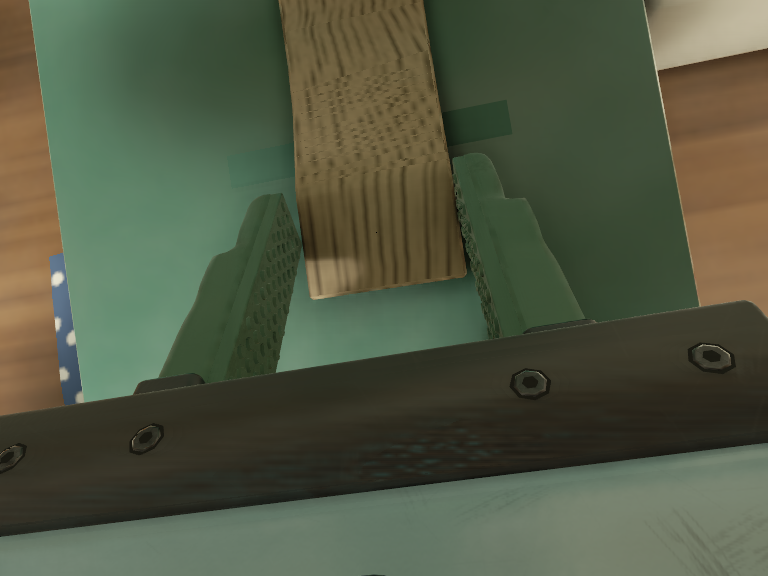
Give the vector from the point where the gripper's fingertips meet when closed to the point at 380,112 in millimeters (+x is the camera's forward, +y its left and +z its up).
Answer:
(13, -2, 32)

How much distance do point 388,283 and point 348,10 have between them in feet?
0.319

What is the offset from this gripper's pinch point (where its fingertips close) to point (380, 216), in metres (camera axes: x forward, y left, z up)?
(0.003, -0.002, -0.003)

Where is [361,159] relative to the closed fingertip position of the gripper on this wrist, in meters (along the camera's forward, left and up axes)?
(0.008, 0.004, 0.015)

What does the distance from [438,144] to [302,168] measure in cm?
4.5

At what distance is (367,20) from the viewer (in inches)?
6.67

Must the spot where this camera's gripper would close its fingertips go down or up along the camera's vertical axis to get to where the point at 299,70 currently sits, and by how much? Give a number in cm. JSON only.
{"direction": "up", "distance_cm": 5.0}

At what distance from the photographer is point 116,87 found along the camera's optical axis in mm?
183

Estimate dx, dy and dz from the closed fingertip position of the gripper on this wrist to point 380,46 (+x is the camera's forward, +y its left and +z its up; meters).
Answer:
(0.018, -0.002, 0.057)

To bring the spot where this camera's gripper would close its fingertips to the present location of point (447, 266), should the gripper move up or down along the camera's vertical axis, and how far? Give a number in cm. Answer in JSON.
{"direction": "down", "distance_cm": 1.9}

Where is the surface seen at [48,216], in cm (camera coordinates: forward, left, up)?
(26.7, 18.2, 3.9)

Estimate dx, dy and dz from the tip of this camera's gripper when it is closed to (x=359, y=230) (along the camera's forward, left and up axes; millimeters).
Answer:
(4, 4, -8)

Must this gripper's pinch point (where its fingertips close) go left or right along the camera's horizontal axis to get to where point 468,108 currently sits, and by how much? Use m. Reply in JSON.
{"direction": "right", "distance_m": 0.032}

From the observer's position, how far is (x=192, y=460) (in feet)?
0.201

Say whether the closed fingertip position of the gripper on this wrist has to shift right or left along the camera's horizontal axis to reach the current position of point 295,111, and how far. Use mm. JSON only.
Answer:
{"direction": "left", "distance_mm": 27}

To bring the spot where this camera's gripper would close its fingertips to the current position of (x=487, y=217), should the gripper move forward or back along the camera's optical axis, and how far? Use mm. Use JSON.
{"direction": "back", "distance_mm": 39}

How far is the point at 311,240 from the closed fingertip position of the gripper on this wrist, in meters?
0.023

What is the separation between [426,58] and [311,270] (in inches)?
3.20

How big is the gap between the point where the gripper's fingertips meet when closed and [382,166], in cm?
1.4

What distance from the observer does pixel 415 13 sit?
0.549 feet
